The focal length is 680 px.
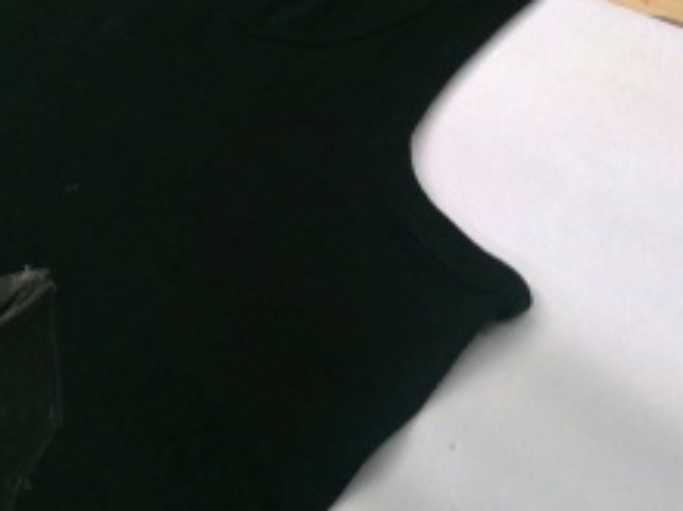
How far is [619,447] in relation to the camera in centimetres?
21.3

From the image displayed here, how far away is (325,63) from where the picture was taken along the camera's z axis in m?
0.326

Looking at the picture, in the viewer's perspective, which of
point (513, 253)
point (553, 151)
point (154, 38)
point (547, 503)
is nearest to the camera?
point (547, 503)

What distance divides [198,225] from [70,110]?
0.103 metres

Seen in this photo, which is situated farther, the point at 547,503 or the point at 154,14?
the point at 154,14

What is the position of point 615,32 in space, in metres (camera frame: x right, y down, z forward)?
(0.134, -0.110, 0.333)

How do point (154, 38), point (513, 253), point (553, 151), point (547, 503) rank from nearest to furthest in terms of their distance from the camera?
point (547, 503) → point (513, 253) → point (553, 151) → point (154, 38)

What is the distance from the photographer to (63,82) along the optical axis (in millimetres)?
329

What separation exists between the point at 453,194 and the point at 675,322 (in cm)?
9.3

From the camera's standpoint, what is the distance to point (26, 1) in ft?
1.219

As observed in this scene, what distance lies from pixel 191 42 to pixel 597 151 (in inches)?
8.00

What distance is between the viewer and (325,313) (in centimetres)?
24.5

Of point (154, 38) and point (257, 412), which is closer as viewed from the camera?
point (257, 412)

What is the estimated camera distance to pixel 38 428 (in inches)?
3.19

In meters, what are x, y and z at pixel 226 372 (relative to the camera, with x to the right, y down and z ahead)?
(-0.040, 0.040, 0.233)

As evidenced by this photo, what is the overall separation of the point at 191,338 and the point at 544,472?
0.408ft

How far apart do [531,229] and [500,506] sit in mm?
108

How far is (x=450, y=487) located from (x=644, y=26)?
0.252 meters

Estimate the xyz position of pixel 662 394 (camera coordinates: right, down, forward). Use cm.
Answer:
(10.4, 4.5, 22.3)

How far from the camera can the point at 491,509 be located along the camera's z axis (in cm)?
20.4

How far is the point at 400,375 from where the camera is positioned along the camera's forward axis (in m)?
0.229

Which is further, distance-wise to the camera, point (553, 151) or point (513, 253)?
point (553, 151)

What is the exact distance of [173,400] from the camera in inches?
8.90
